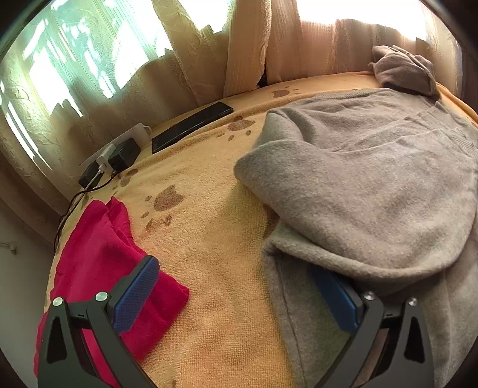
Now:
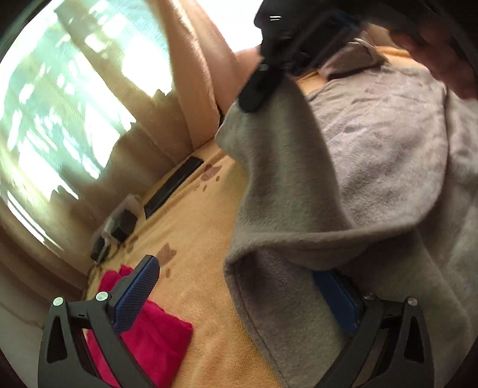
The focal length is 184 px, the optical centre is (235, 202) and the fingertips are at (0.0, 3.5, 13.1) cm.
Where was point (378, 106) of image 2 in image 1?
[429, 135]
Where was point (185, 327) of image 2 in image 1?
[181, 293]
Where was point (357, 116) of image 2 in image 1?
[409, 134]
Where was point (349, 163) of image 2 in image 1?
[402, 176]
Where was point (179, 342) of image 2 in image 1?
[169, 308]
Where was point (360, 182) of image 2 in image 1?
[410, 199]
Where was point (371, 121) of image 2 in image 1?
[422, 145]
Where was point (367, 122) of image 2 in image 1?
[419, 145]
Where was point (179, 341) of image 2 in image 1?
[170, 306]
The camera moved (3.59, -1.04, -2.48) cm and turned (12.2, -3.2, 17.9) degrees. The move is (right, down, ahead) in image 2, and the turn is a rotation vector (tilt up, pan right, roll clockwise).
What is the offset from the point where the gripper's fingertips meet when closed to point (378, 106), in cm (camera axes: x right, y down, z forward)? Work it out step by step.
Match in image 1: (429, 135)
Lens distortion: too large to triangulate
Estimated depth ~ 14.8 cm
Right of the camera ~ 17.5 cm
Down from the camera ~ -11.7 cm
From the fingertips = (right, down, depth) - fingertips = (17.5, -11.7, 14.8) - (0.0, 3.5, 13.1) = (17.5, -15.2, 1.7) cm
Would the fingertips close on that exact spot? no
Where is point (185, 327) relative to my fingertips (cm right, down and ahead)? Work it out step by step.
Match in image 1: (181, 293)
Lens distortion: too large to triangulate
Estimated depth ~ 12.5 cm
Right of the camera ~ -4.2 cm
Down from the camera ~ 10.6 cm
From the fingertips = (right, down, depth) - fingertips = (-4.2, 10.6, 12.5) - (0.0, 3.5, 13.1) = (-4.2, 7.1, -0.6) cm
Would the fingertips close on that exact spot? no
